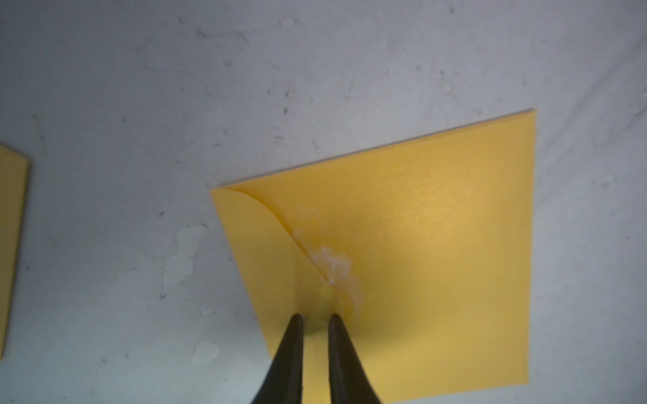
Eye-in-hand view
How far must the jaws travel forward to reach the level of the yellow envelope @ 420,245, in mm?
about 7 millimetres
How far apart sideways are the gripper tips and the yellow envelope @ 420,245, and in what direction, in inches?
right: 1.5 inches
